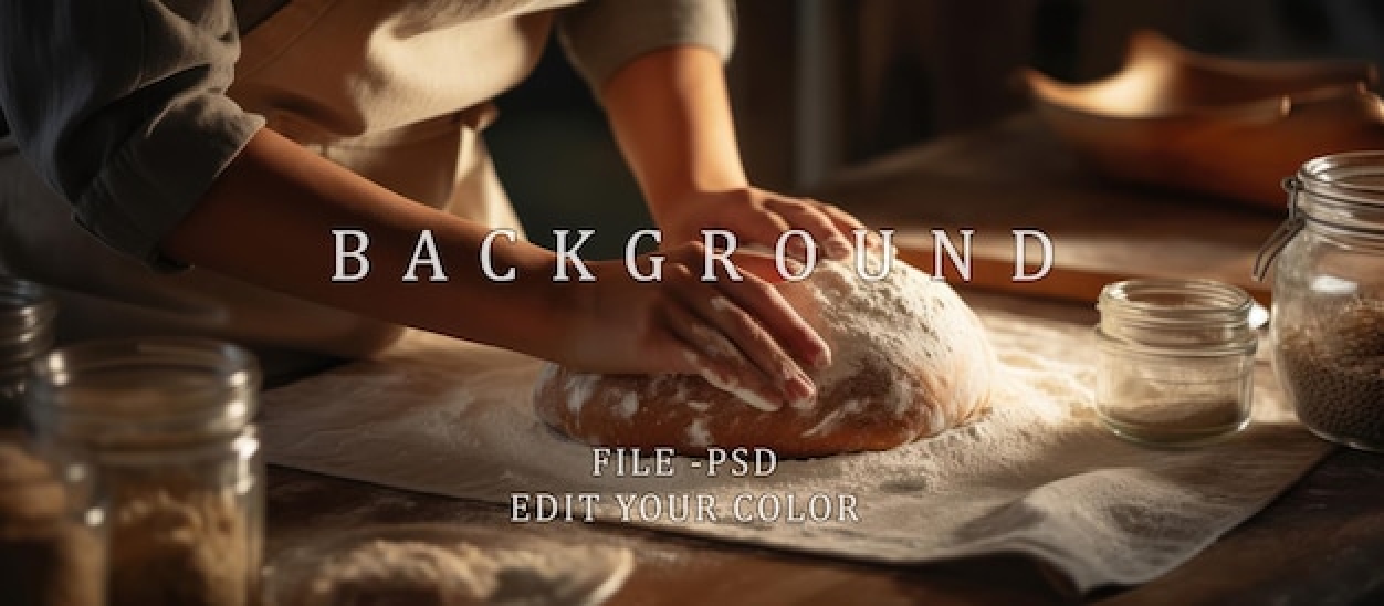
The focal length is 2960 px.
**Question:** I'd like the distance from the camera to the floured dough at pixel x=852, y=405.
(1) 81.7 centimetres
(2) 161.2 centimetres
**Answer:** 2

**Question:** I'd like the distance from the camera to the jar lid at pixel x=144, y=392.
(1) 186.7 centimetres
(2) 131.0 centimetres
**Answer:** 2

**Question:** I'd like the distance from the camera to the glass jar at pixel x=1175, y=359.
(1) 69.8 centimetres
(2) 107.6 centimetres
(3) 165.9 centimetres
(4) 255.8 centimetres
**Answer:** 3

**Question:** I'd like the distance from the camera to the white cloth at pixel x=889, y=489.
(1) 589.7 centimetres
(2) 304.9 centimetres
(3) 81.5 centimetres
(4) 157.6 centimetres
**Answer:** 4

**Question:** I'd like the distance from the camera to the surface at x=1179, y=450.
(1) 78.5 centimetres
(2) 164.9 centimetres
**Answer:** 2

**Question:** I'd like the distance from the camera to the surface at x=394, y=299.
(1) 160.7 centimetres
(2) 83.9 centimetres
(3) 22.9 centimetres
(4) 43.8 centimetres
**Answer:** 1

